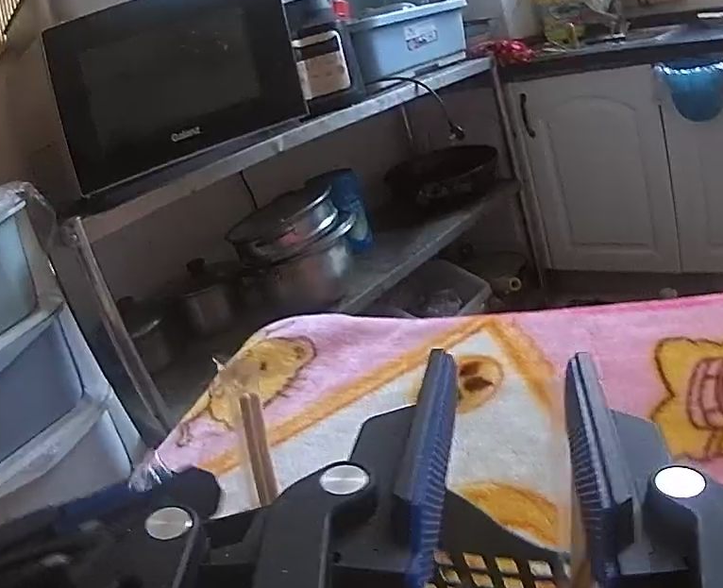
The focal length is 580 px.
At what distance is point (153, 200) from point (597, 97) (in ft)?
3.60

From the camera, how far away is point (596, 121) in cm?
135.9

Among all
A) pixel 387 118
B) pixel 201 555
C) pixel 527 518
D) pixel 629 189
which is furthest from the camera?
pixel 387 118

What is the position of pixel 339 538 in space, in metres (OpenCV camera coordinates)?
(-0.004, 0.033, 0.075)

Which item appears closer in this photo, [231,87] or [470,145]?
[231,87]

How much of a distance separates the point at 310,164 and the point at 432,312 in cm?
52.7

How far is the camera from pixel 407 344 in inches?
25.08

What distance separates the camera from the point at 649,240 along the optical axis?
142.7 centimetres

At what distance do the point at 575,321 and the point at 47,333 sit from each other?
2.394 feet

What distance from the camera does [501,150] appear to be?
1.56 meters

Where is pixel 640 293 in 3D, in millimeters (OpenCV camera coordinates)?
(780, 8, 1503)

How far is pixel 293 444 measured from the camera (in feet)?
1.77

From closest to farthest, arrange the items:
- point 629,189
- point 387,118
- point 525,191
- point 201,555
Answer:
point 201,555
point 629,189
point 525,191
point 387,118

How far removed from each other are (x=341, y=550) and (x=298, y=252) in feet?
3.32

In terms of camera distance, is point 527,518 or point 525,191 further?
point 525,191

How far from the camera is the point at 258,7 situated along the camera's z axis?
2.690 ft

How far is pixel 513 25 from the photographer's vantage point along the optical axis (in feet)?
5.55

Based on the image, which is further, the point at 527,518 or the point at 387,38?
the point at 387,38

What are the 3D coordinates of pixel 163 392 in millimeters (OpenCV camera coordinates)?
(-368, 182, 1014)

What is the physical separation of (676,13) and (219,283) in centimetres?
158.1

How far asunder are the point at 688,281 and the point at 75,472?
1.50 m

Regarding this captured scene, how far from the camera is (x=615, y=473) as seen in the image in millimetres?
74

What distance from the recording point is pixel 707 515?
0.204ft
